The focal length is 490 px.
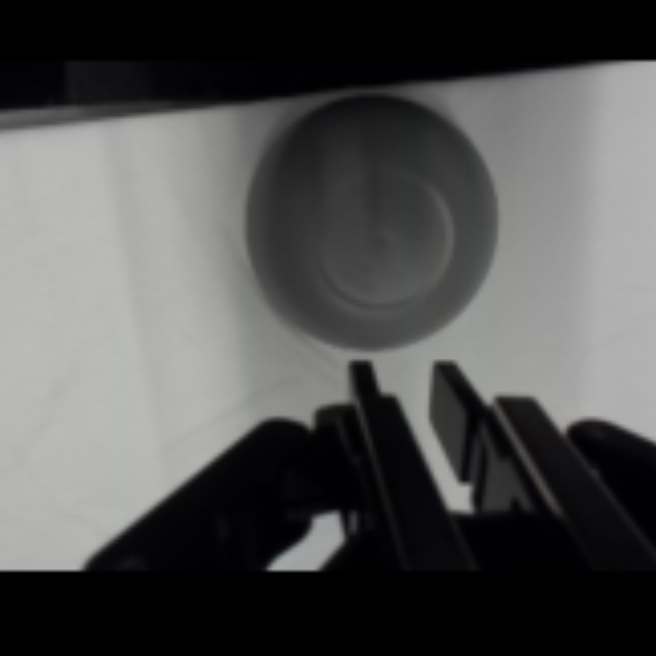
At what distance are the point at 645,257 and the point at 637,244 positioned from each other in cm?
1.1

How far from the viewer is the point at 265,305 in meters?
0.354

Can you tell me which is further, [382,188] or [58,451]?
[58,451]

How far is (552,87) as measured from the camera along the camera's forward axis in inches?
12.82

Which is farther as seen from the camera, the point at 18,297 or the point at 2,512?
the point at 2,512

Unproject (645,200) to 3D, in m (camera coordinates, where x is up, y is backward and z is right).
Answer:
(0.089, -0.349, 0.221)

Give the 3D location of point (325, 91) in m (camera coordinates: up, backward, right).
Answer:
(0.156, -0.320, -0.002)

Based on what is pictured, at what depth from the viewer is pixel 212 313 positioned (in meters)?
0.353

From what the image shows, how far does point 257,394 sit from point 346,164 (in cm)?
18.2

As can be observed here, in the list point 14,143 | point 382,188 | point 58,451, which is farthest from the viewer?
point 58,451

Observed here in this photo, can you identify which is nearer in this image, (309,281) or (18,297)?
(309,281)

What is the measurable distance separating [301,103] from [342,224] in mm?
95

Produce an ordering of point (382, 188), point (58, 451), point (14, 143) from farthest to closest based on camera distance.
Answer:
1. point (58, 451)
2. point (14, 143)
3. point (382, 188)

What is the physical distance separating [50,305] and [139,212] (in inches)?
3.77

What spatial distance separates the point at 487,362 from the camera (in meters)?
0.375

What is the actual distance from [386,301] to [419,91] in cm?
14.2

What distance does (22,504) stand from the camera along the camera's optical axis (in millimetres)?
386

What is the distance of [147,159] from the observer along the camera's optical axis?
32.3cm

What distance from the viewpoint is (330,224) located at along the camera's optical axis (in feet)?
0.949

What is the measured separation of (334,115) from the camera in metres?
0.303

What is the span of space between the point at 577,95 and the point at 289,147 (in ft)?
0.636

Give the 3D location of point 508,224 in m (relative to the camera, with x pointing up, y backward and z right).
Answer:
(0.073, -0.348, 0.126)

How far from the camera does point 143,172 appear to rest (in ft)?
1.067
